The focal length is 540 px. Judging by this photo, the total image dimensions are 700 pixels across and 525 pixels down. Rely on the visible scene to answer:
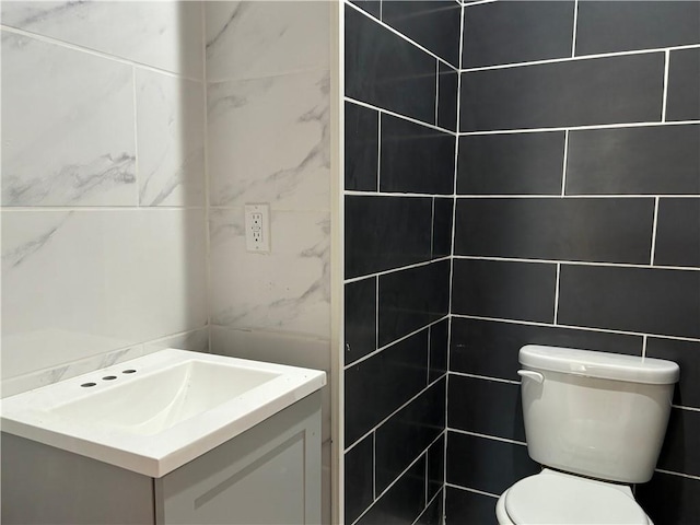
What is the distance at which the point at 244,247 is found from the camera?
4.44 ft

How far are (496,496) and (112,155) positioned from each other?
1657 millimetres

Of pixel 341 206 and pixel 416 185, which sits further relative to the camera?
pixel 416 185

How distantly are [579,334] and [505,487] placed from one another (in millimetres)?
609

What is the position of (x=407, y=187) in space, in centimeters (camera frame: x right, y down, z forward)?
(16, -21, 155)

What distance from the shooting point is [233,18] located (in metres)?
1.32

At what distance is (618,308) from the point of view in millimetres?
1689

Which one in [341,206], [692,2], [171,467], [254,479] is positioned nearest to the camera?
[171,467]

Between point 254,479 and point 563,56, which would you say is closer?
point 254,479

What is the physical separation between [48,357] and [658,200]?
1645 mm

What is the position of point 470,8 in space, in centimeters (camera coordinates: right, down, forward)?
(41, -86, 183)

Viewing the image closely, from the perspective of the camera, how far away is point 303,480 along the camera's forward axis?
3.67 feet

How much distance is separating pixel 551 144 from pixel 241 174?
39.9 inches

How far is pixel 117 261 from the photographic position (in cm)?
117

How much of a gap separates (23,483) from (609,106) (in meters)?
1.75

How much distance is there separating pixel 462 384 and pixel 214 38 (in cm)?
137

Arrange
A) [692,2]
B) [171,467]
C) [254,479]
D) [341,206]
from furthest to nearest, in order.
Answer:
[692,2], [341,206], [254,479], [171,467]

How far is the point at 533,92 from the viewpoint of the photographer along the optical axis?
176cm

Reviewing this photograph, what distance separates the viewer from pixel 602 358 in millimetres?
1643

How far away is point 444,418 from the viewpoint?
1972 millimetres

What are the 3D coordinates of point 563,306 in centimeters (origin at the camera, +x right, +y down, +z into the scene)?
(69, 14, 176)

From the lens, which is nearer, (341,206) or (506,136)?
(341,206)

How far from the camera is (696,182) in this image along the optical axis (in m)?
1.57
